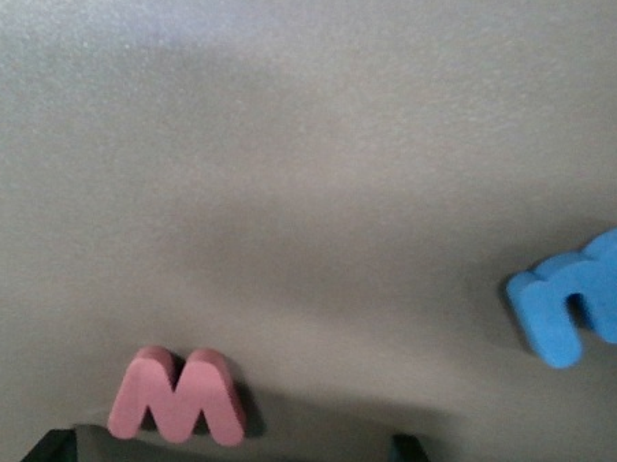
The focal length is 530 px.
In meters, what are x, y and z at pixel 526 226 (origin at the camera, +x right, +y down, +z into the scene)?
(0.052, -0.001, 0.133)

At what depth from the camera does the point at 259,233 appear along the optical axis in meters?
0.13

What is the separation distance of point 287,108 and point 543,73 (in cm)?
5.8

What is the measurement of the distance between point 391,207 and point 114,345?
0.08 m

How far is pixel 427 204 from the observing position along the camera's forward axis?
131mm

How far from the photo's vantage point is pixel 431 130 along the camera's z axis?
0.13 meters

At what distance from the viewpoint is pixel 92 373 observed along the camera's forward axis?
13.7 centimetres

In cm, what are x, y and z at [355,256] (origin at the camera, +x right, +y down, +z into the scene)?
(1.1, 0.6, 13.3)

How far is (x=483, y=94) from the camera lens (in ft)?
0.41

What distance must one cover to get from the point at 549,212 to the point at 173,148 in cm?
9.2

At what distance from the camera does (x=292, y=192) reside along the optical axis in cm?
12.9

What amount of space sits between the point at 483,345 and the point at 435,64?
70 millimetres

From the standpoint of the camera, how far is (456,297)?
0.14m

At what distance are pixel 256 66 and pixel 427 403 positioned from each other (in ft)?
0.32

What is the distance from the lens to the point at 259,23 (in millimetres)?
122

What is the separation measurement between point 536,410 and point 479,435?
0.053 ft

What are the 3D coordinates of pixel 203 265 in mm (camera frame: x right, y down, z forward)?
(-27, 9, 132)

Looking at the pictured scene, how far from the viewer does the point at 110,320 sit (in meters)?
0.13
